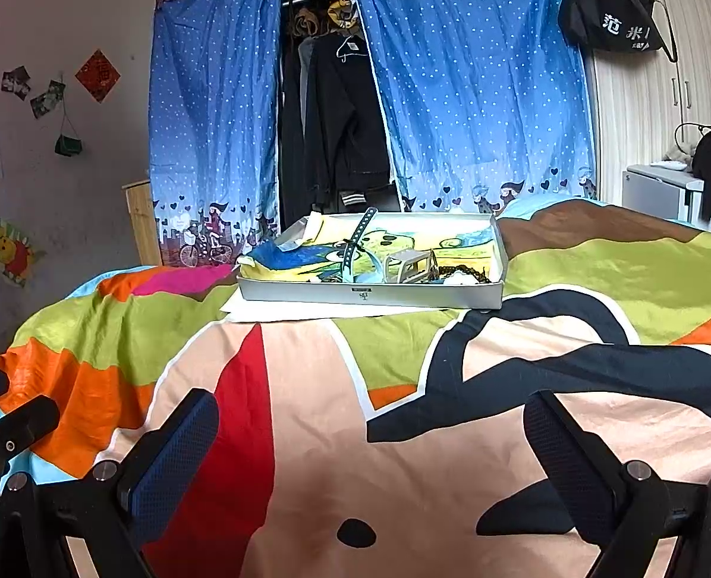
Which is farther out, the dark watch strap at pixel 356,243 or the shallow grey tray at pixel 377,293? the dark watch strap
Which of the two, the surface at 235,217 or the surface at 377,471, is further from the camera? the surface at 235,217
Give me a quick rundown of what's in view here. It's a bedroom, with a bed in front covered by a colourful cartoon-style bedspread and a shallow box of small items sitting on it. Behind it, blue patterned curtains are partly open over hanging dark clothes, with a pale cupboard to the right. Two black gripper fingers show at the bottom of the frame.
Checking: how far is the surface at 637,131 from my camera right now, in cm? 86 centimetres
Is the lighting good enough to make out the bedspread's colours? Yes, the bedspread is well lit and its colours are easy to tell apart.
